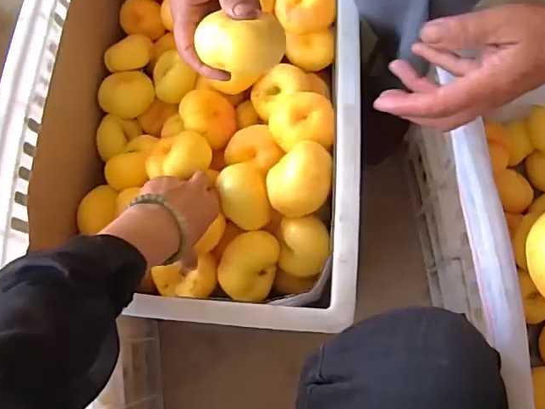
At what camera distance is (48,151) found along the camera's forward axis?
21.05 inches

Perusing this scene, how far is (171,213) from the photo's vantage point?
16.71 inches

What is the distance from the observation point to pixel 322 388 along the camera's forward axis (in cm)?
31.7

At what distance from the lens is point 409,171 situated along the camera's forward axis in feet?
2.259

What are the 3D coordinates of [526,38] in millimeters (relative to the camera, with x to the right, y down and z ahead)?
(161, -110, 293)

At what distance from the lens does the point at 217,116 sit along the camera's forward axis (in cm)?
61.2

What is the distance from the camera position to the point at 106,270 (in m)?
0.326

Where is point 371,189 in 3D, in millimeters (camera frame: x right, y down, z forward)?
(134, -22, 694)

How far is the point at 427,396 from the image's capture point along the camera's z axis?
271 mm

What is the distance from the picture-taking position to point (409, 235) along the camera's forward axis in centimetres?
67.1

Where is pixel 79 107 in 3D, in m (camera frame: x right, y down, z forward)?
(-0.234, -0.122, 0.598)

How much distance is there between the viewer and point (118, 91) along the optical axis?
2.039 ft
